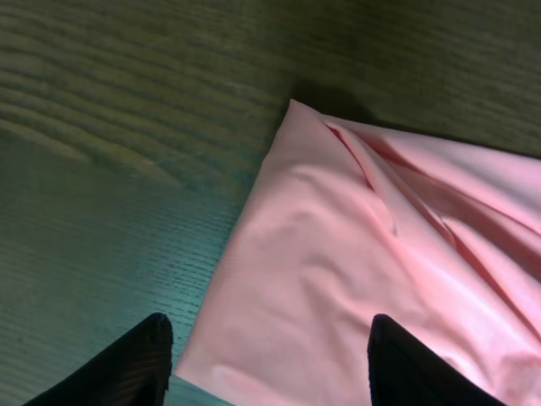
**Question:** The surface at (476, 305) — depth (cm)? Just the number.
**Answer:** 20.4

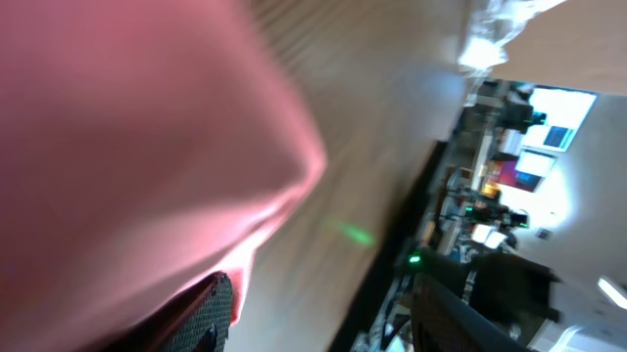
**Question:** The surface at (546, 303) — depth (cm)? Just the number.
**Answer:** 30.2

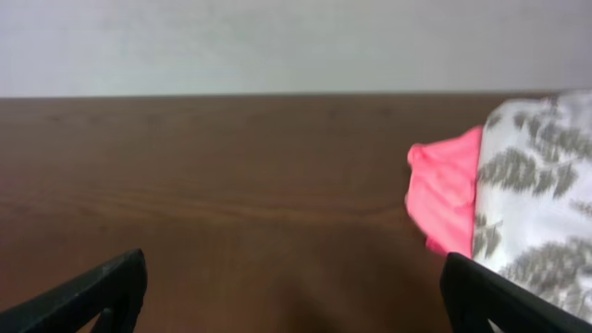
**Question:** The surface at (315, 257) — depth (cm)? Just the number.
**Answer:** 27.8

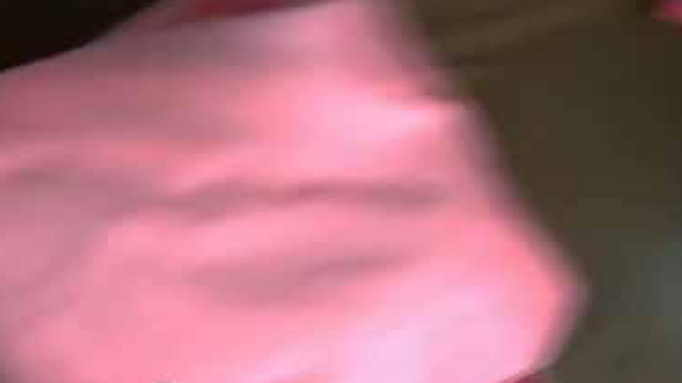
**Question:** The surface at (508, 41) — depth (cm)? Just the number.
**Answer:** 30.6

